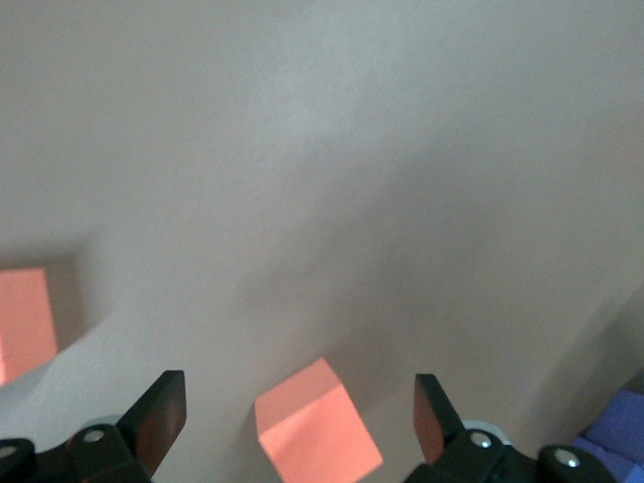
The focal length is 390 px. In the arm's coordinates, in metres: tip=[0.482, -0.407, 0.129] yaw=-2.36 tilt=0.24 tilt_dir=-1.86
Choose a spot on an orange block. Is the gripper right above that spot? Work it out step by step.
Orange block: pixel (317, 421)
Where the gripper would land: (275, 332)
Gap right in the picture ≈ 0.020 m
Gap up in the picture ≈ -0.044 m
Picture right, in the arm's axes = (cos(yaw), sin(yaw)) = (cos(-2.36), sin(-2.36)) = (-0.710, -0.704)
Picture up, in the arm's axes = (-sin(yaw), cos(yaw)) = (0.704, -0.710)
Move = gap right · picture right + gap up · picture up = 0.020 · (-0.710, -0.704) + (-0.044) · (0.704, -0.710) = (-0.045, 0.017) m
Goal = tip + move = (0.482, -0.407) + (-0.045, 0.017) = (0.437, -0.390) m
Distance to move = √((-0.045)² + 0.017²) = 0.048 m
Lined up (within 0.02 m)? 0.048 ≥ 0.02, so no
